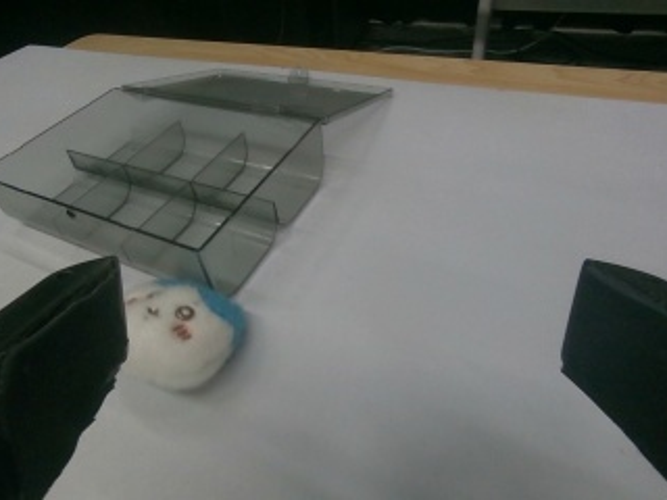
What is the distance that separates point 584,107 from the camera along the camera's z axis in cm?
34.8

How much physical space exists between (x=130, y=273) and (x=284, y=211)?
9.6 cm

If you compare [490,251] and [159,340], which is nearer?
[159,340]

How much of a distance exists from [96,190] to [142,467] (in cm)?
17.8

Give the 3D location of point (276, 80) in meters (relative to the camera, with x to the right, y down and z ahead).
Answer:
(-0.054, -0.158, 0.418)

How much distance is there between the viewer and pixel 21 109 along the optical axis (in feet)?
1.422

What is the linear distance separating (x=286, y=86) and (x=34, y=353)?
0.385 m

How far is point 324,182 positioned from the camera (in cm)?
30.4

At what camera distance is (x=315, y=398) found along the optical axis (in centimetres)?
19.4

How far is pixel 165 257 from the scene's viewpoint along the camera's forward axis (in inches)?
8.50

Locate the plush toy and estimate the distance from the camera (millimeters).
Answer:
(180, 338), 182 millimeters

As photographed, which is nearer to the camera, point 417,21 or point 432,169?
point 432,169

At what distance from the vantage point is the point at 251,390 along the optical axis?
0.198 meters

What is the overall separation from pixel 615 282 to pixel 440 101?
31.8cm

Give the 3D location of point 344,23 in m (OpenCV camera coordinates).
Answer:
(0.040, -0.847, 1.698)

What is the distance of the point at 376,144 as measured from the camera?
13.07 inches

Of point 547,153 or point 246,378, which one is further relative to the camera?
point 547,153

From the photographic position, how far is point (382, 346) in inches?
8.31
